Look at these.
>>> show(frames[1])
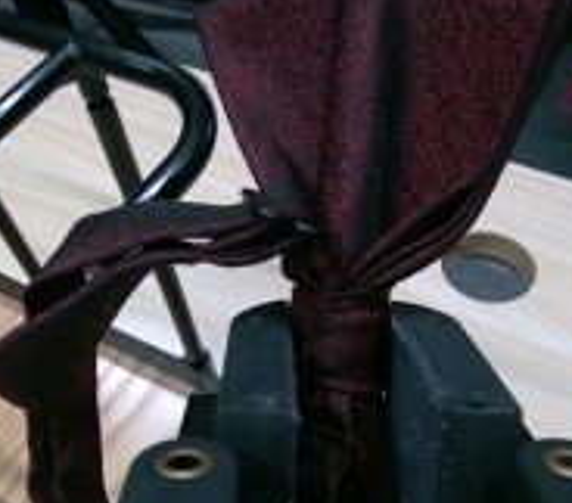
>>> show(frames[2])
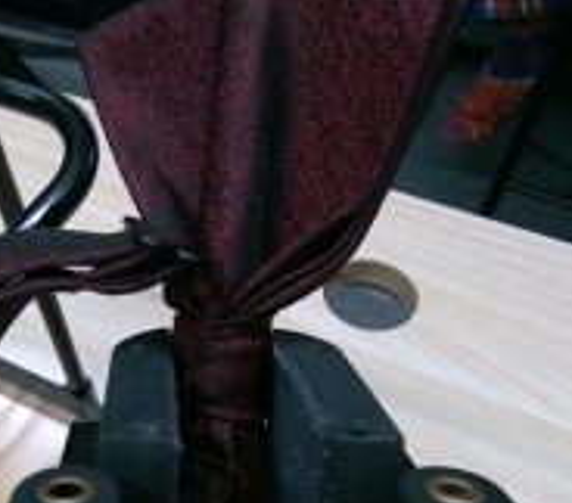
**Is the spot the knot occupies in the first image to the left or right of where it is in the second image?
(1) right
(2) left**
1

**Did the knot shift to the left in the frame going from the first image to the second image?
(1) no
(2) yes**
2

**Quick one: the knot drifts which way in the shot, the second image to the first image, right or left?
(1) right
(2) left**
1

